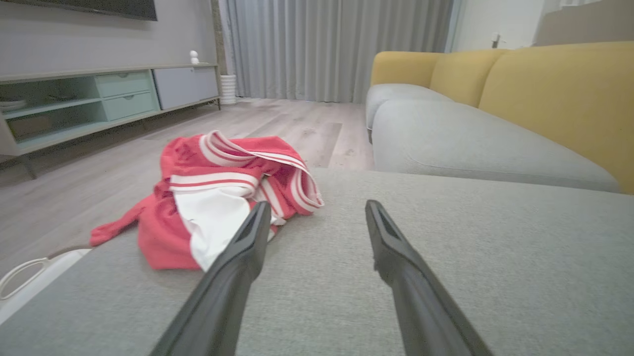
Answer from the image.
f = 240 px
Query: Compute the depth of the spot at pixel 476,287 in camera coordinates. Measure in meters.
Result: Maybe 0.214 m.
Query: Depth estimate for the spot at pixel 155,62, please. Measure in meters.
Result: 2.220 m, roughly.
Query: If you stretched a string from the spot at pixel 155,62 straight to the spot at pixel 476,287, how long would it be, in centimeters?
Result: 290.4 cm or so.
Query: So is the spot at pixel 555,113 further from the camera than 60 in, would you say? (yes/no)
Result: No
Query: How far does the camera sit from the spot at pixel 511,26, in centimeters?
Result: I'd say 166.2 cm.
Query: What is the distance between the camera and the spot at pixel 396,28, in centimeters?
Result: It's roughly 309.7 cm from the lens.
